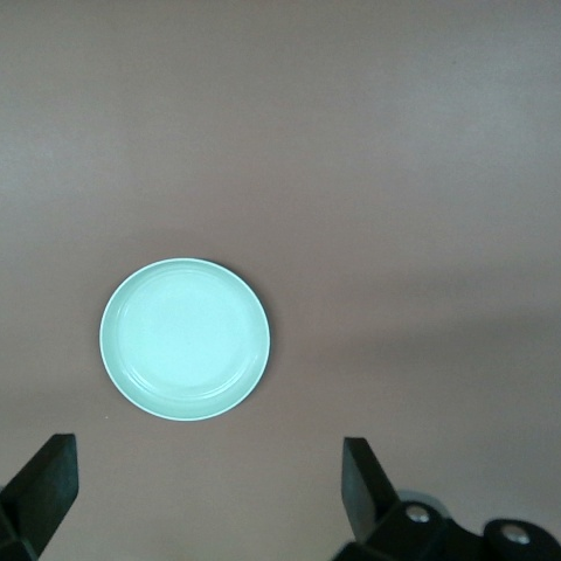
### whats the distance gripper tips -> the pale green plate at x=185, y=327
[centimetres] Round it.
About 39 centimetres.

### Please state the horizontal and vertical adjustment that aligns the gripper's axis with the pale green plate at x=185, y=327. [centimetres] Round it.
6 centimetres left, 4 centimetres down.

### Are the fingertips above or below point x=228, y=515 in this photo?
Above.

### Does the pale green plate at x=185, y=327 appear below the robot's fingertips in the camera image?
No.

